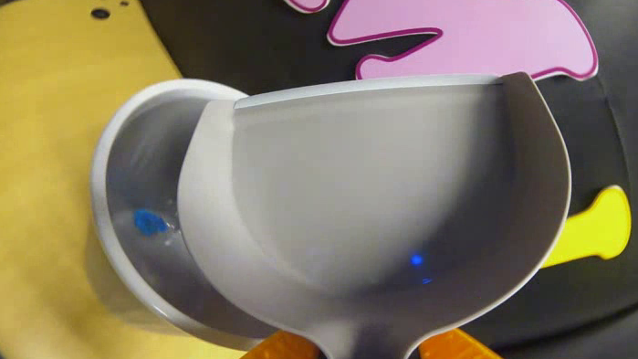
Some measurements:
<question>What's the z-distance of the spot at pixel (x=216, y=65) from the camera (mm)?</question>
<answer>About 410 mm.</answer>
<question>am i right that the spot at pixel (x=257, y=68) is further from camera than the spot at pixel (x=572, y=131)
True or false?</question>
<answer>True.</answer>
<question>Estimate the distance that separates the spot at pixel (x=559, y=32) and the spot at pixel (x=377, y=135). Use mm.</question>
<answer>About 281 mm.</answer>
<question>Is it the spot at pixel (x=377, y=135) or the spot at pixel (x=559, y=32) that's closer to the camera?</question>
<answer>The spot at pixel (x=377, y=135).</answer>
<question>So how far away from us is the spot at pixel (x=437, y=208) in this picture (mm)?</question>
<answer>About 144 mm.</answer>
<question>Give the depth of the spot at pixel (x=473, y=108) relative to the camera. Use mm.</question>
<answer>About 144 mm.</answer>
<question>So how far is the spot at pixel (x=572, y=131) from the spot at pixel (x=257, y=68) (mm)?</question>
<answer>About 432 mm.</answer>
